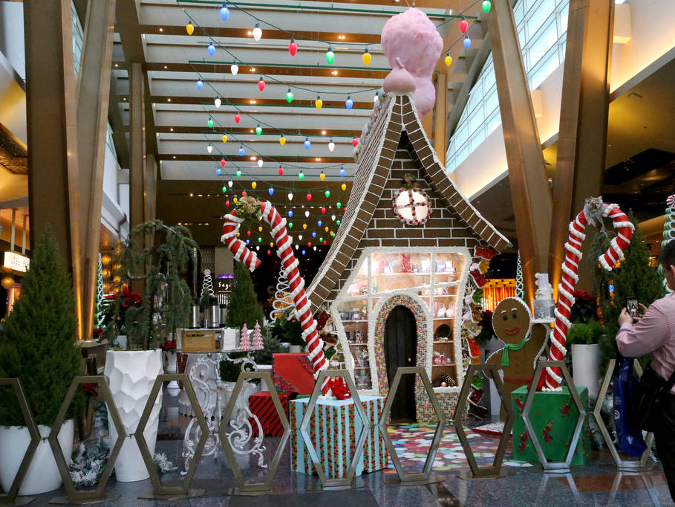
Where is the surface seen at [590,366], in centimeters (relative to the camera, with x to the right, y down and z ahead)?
(257, 115, 612)

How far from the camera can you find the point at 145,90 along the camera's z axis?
1689 cm

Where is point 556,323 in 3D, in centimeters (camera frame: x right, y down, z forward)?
(212, 68, 586)

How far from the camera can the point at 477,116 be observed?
19516mm

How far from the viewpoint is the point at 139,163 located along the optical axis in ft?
55.5

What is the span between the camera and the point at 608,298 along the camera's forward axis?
6.38 m

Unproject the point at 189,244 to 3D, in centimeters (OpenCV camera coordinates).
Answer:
(-148, -9, 614)

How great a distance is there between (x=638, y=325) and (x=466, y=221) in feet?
14.1

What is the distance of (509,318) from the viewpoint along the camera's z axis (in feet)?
23.4

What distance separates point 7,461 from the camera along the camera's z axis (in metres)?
4.68

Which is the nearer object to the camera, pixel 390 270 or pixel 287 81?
pixel 390 270

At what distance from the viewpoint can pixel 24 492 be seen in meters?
4.74

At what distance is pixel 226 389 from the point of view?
253 inches

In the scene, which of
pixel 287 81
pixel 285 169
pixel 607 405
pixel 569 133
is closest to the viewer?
pixel 607 405

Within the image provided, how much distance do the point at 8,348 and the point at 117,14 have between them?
11011 millimetres

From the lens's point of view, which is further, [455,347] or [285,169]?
[285,169]

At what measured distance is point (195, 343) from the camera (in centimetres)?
652

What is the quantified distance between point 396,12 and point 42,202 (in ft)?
28.9

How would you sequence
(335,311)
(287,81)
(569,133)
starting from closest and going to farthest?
(335,311) < (569,133) < (287,81)

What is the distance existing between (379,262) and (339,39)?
8730 mm

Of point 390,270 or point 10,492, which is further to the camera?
point 390,270

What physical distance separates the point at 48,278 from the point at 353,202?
3.86m

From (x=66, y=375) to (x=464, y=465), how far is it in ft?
11.5
